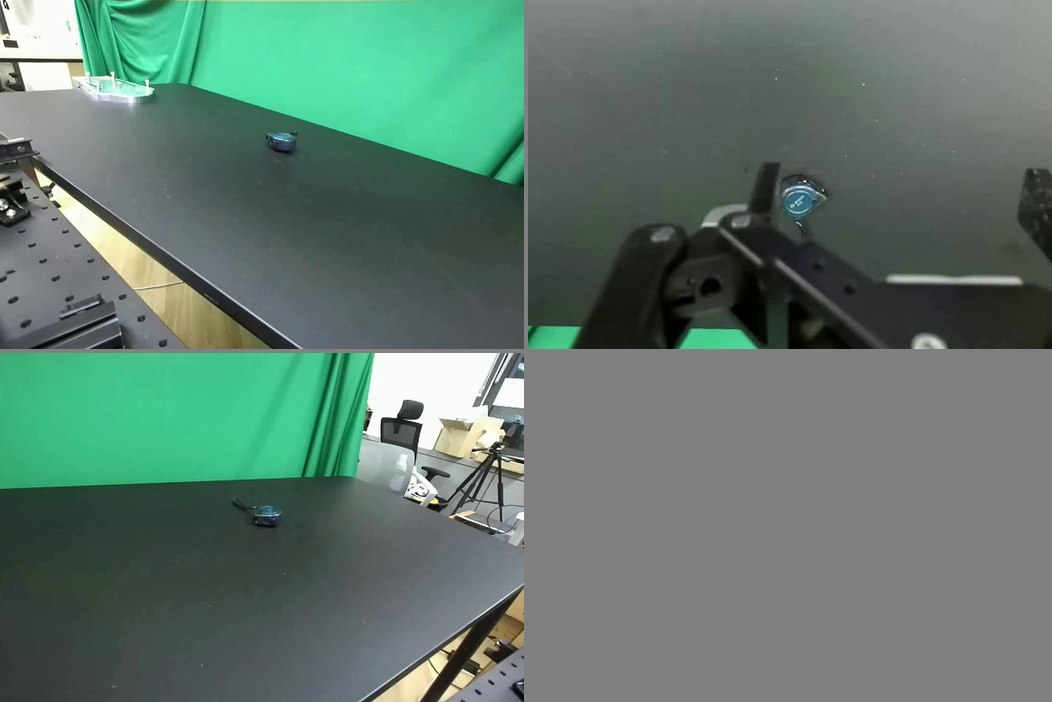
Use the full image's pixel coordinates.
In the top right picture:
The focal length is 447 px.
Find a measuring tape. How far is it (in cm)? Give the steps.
Location: (800, 198)
Opposite edges: (789, 216), (811, 178)
Span in pixels = √((811 - 789)² + (216 - 178)²) = 44 px
Real span ≈ 6.6 cm
Depth = focal length · real span / span in pixels = 447 · 6.6 / 44 = 67.0 cm
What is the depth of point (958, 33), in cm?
60.4
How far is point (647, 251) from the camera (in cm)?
10.1
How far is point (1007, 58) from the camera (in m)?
0.627
